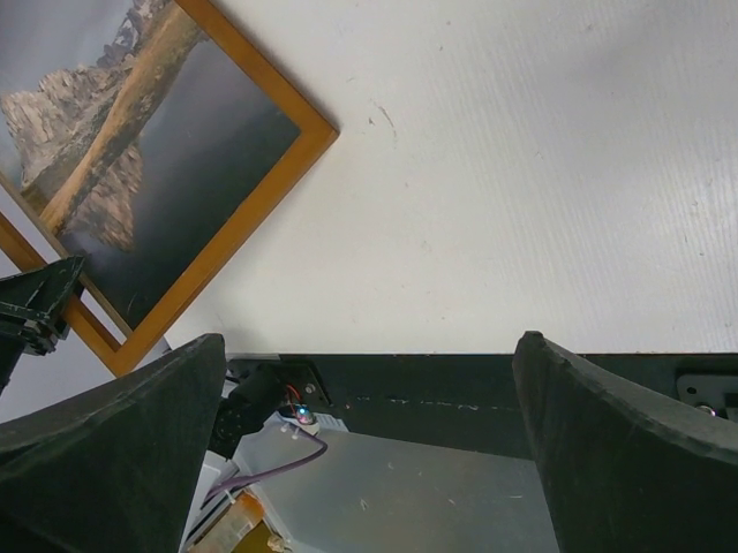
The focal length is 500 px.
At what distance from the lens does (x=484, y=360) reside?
47.7cm

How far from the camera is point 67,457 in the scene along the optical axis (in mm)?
73

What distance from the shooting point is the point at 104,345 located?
51.7cm

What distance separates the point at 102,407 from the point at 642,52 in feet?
1.077

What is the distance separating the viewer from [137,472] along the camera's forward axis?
95 mm

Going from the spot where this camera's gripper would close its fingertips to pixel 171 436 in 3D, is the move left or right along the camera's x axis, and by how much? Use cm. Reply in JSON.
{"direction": "left", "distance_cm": 4.4}

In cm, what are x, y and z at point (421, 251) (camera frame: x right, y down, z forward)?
(4.8, -2.3, 45.6)

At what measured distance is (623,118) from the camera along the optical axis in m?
0.311

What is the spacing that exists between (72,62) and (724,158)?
57.5 centimetres

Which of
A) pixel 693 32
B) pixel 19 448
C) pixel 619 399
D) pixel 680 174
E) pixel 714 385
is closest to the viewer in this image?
pixel 19 448

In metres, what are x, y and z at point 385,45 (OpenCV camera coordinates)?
(0.013, -0.175, 0.376)

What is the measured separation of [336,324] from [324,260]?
0.276 ft

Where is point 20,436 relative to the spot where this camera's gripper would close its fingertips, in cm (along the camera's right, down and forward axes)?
(-5.1, 0.6, -7.7)

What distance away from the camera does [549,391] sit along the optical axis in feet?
0.395

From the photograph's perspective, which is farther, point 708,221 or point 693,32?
point 708,221

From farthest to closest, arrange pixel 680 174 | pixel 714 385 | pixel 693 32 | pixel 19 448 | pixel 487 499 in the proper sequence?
pixel 487 499, pixel 714 385, pixel 680 174, pixel 693 32, pixel 19 448

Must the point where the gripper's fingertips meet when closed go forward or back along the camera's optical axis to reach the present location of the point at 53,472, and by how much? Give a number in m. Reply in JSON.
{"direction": "back", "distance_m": 0.079}

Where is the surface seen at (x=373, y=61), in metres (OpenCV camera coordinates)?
(0.003, -0.169, 0.389)

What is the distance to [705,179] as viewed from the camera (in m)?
0.301

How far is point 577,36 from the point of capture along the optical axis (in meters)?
0.304

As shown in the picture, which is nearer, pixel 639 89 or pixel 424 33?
pixel 639 89

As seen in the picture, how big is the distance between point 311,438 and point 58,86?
1.789 feet

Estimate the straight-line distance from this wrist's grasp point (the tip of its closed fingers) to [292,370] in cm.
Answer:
54.7

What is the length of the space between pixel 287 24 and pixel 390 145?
132mm

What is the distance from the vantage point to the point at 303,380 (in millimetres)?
673

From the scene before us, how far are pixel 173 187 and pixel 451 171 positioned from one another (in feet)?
0.902
